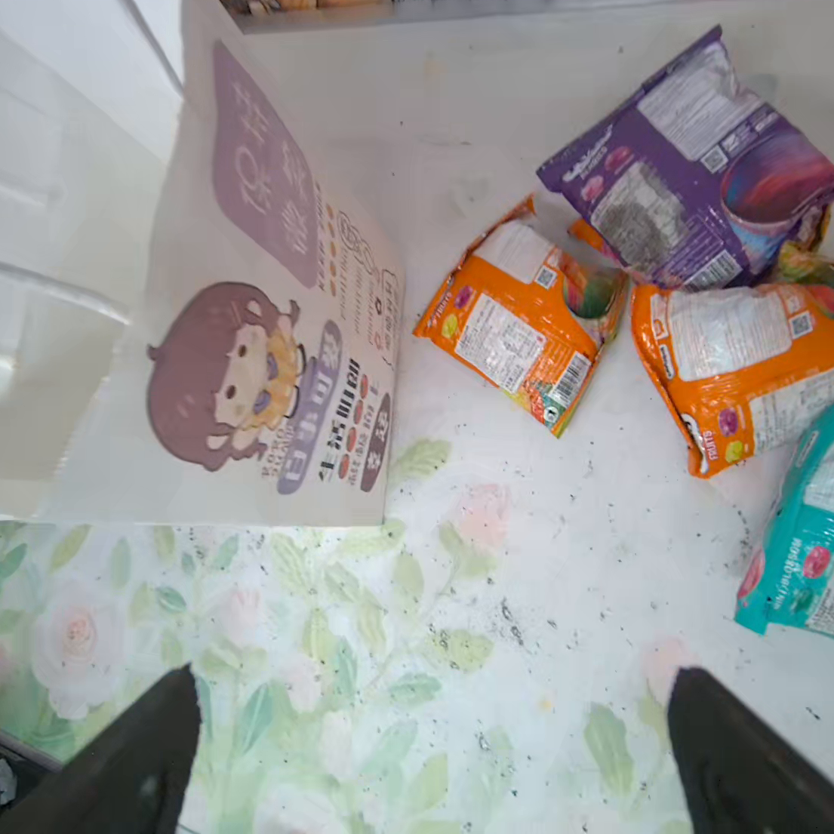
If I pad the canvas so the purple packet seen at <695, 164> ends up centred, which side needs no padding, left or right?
left
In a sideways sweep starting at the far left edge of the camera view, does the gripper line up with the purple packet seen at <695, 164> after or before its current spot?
after
